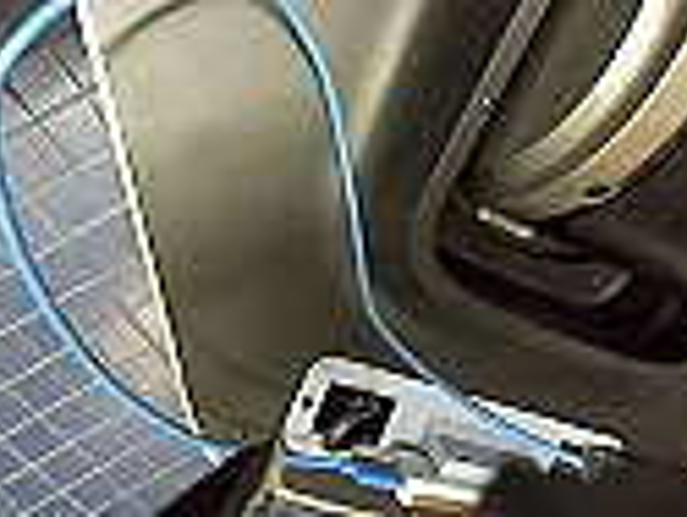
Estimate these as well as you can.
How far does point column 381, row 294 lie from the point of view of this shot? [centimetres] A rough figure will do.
25 centimetres
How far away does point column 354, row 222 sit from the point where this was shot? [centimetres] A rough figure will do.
23 centimetres
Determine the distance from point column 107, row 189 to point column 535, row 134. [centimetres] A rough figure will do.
48 centimetres
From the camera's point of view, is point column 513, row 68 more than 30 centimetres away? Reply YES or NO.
NO
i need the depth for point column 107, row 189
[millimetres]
535 millimetres
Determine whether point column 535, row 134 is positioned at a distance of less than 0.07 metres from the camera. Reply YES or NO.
NO
